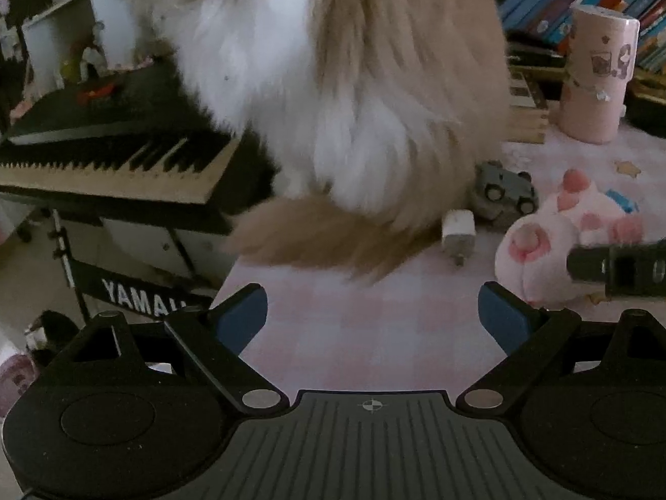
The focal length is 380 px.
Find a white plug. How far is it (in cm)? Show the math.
Location: (458, 233)
Endpoints: (458, 209), (458, 265)
Size in the image = 265 - 209 = 56 px
Physical size: about 4.4 cm
Distance from the camera = focal length * physical size / size in the image = 380 * 4.4 / 56 = 29.9 cm
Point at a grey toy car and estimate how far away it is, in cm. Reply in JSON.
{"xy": [503, 190], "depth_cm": 28.8}
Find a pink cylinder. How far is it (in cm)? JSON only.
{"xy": [598, 73], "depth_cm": 36.4}
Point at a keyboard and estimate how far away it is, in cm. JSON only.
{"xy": [109, 160], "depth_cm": 46.3}
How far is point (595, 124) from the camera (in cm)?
40.0
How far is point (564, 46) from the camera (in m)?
0.539
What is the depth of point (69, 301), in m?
0.932
